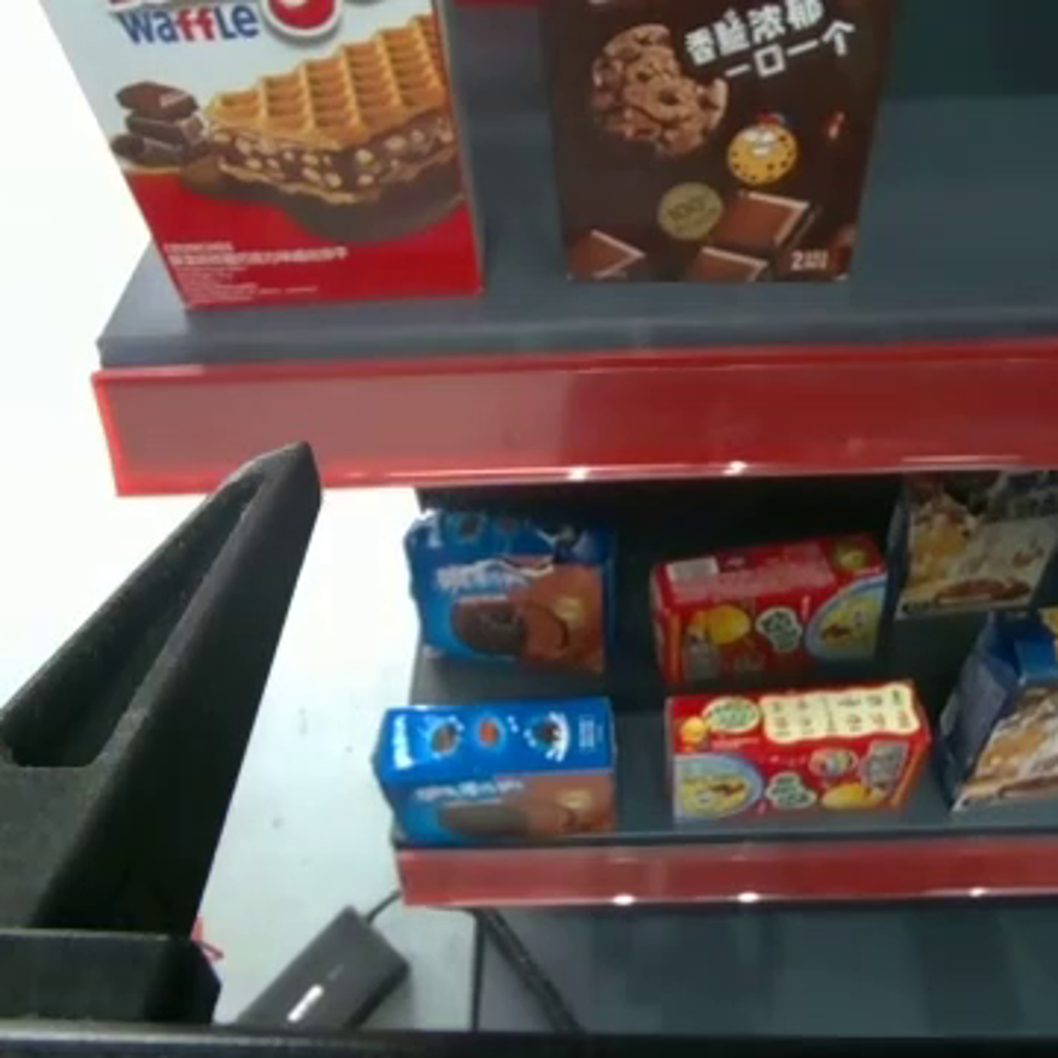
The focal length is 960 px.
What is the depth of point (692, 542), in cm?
63.5
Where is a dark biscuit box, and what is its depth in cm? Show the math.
Location: (715, 92)
Opposite edges: (556, 141), (871, 141)
Apparent span = 871 - 556 = 315 px
Real span ≈ 8.1 cm
Distance from the camera = focal length × real span / apparent span = 960 × 8.1 / 315 = 24.7 cm
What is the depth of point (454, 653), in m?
0.65
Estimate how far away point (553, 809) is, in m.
0.54
